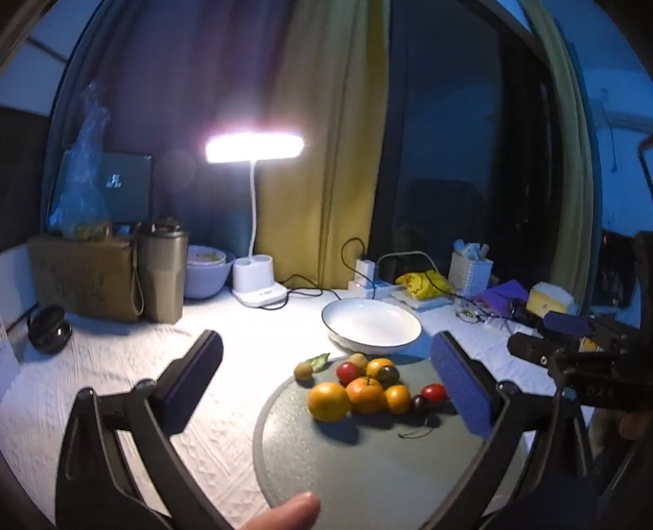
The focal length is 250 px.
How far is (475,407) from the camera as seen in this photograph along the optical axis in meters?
0.07

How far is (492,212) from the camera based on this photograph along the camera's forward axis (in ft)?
2.87

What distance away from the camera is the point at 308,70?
0.39 metres

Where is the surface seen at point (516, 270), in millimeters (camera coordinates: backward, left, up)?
(-931, -914, -32)

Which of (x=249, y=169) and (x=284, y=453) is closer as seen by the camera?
(x=284, y=453)

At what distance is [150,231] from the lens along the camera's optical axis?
0.951ft

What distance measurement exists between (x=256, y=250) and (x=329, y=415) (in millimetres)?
413

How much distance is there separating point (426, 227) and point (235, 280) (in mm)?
582

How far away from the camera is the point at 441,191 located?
72.6cm

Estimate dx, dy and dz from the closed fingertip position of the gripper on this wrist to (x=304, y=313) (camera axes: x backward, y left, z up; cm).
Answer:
(-34.7, 3.8, -6.2)

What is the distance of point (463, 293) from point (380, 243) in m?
0.27

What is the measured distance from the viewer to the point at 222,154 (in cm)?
31.9

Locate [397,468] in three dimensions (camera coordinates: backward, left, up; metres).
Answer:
(-0.166, -0.068, -0.189)

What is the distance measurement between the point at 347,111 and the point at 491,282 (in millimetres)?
598

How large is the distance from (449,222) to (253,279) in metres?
0.67

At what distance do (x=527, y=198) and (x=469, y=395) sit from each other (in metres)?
1.22

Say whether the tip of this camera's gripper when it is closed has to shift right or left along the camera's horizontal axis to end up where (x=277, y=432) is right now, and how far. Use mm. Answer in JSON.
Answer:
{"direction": "left", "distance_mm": 45}

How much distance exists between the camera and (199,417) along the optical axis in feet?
0.64

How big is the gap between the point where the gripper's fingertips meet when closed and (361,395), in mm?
150

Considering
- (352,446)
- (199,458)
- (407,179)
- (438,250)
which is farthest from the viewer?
(438,250)

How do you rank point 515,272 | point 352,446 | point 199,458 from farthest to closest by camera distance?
1. point 515,272
2. point 352,446
3. point 199,458

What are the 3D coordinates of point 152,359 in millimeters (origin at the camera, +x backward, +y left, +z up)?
(-255, 228, -127)

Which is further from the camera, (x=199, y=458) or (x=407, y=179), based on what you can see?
(x=407, y=179)

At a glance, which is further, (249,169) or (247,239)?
(247,239)

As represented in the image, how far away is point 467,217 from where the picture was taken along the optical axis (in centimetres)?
81.1

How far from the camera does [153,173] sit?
423mm

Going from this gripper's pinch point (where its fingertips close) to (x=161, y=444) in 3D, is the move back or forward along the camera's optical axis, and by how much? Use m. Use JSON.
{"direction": "back", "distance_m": 0.091}
